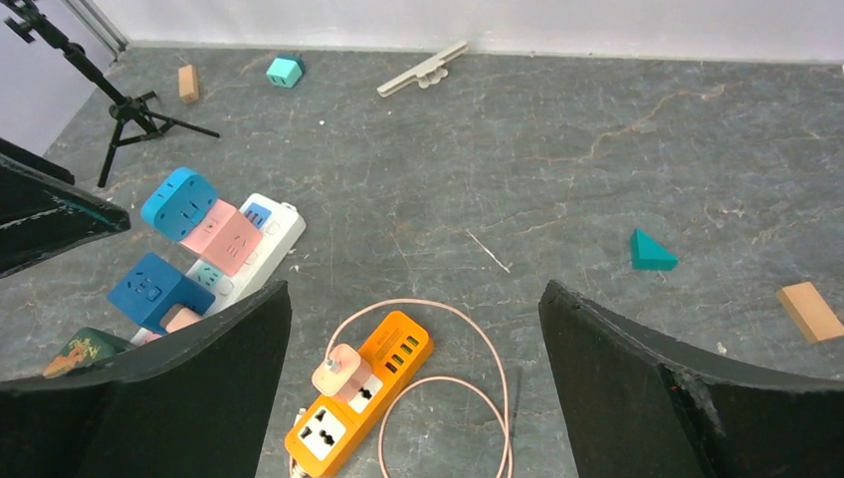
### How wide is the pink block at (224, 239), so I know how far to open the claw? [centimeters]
6.3 cm

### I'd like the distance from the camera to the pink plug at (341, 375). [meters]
0.357 m

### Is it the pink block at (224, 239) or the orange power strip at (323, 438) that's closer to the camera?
the orange power strip

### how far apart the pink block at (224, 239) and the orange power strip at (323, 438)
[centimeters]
22.1 cm

